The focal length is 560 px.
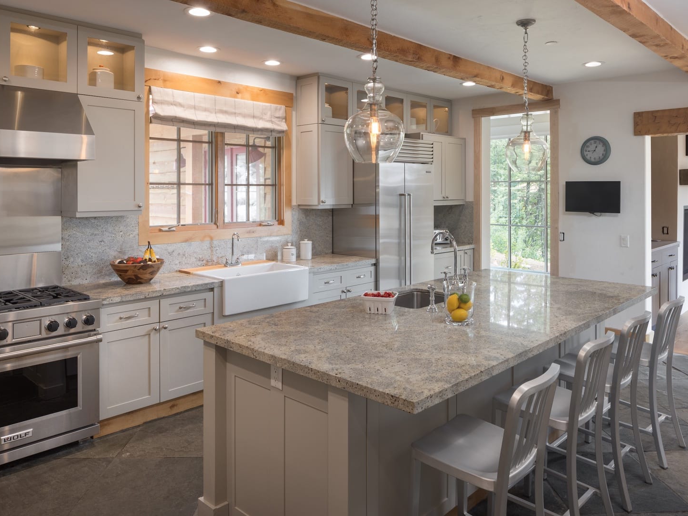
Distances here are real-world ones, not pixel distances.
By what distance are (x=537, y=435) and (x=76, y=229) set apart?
325 cm

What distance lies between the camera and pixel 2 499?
2.84 meters

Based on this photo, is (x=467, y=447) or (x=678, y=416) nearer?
(x=467, y=447)

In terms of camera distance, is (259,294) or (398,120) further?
(259,294)

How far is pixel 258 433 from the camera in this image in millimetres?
2439

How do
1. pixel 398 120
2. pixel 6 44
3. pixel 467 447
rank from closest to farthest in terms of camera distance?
pixel 467 447 < pixel 398 120 < pixel 6 44

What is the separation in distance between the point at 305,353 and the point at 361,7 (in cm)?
217

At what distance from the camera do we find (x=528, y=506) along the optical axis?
2.33m

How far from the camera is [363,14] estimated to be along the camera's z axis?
343 cm

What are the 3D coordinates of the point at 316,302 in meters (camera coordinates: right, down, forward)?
(-0.24, 0.38, 4.79)

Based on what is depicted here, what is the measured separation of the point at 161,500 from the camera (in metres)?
2.85

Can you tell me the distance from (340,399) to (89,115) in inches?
106

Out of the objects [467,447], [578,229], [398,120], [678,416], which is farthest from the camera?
[578,229]

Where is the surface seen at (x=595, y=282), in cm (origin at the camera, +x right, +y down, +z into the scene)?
(183, 18, 405)

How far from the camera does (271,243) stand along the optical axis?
5150mm

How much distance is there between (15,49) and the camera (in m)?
3.42

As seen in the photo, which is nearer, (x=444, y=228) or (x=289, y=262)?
(x=289, y=262)

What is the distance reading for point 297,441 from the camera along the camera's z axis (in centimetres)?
223

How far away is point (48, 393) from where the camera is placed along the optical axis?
3248 mm

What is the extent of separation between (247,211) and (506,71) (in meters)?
2.66

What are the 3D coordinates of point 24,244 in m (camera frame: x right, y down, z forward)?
(-2.06, -0.08, 3.63)

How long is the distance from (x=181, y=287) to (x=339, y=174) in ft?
6.67

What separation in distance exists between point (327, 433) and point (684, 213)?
659 centimetres
